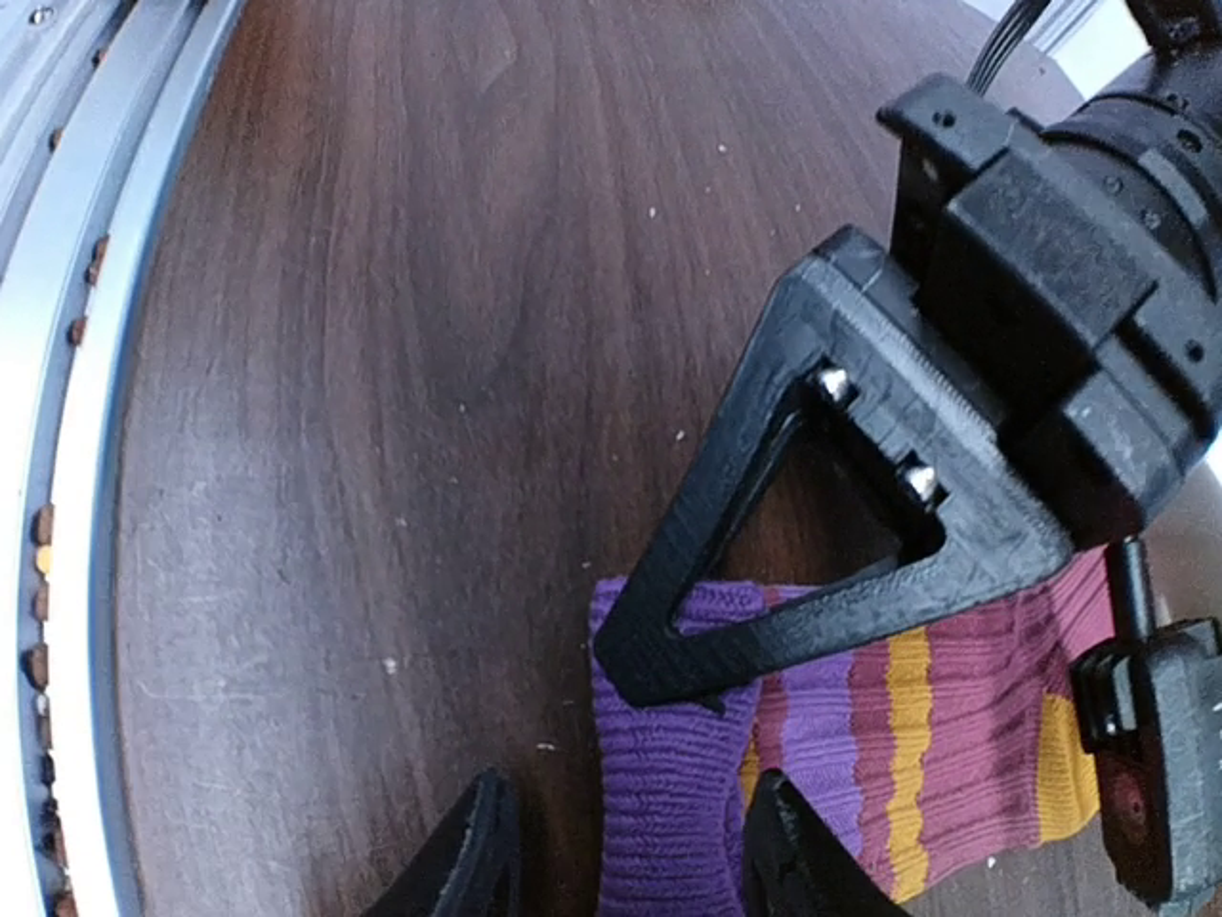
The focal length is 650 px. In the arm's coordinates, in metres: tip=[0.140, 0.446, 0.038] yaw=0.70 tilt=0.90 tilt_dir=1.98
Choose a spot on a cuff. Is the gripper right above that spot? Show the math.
Cuff: at (657, 765)
Spot straight below the gripper: (599, 794)
Offset right in the picture ≈ 0.010 m
Offset up in the picture ≈ 0.005 m
Picture right, in the arm's axes = (cos(yaw), sin(yaw)) = (cos(0.70), sin(0.70)) = (0.765, 0.644)
Picture up, in the arm's axes = (-sin(yaw), cos(yaw)) = (-0.644, 0.765)
Move = offset right × picture right + offset up × picture up = 0.010 × (0.765, 0.644) + 0.005 × (-0.644, 0.765) = (0.004, 0.010) m
Goal = tip + move = (0.140, 0.446) + (0.004, 0.010) = (0.144, 0.456) m
Length of the move = √(0.004² + 0.010²) = 0.011 m
Lined up (within 0.02 m)? 0.011 < 0.02, so yes
